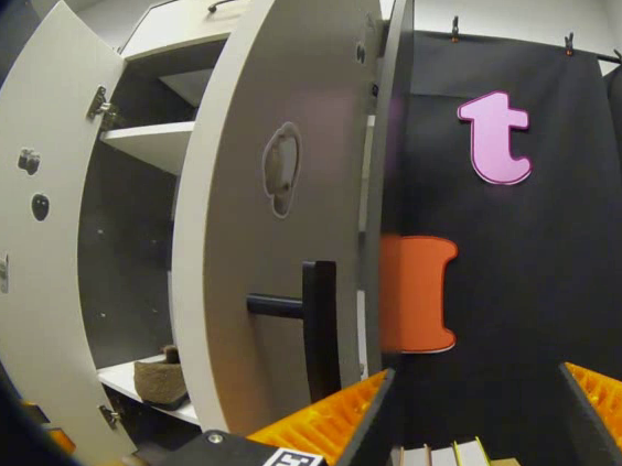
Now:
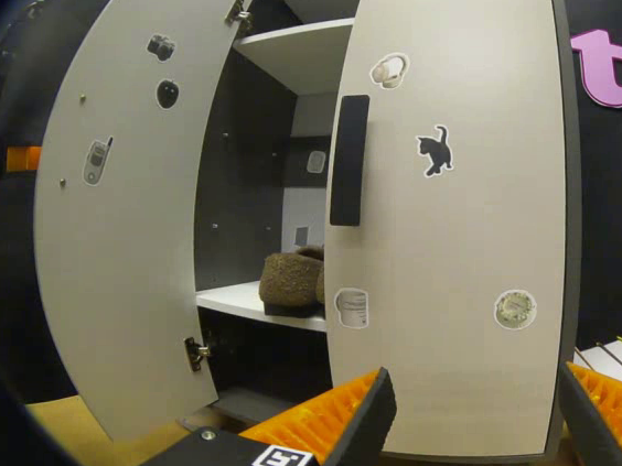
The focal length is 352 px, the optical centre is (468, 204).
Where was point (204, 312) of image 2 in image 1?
[106, 387]
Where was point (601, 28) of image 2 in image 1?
[501, 90]
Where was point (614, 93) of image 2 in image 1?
[507, 167]
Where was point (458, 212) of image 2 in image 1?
hidden
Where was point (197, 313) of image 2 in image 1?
[102, 387]
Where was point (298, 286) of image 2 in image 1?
[160, 389]
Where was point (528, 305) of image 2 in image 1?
hidden
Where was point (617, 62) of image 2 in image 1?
[514, 130]
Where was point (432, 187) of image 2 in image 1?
hidden
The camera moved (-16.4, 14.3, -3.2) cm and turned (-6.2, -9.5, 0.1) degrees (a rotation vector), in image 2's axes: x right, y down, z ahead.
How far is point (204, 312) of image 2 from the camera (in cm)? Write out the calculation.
In image 1: (106, 387)
Lens distortion: too large to triangulate
Depth by eye ~ 40.6 cm
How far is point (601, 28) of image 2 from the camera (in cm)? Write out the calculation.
In image 1: (501, 90)
Lens distortion: too large to triangulate
Depth by eye ~ 88.3 cm
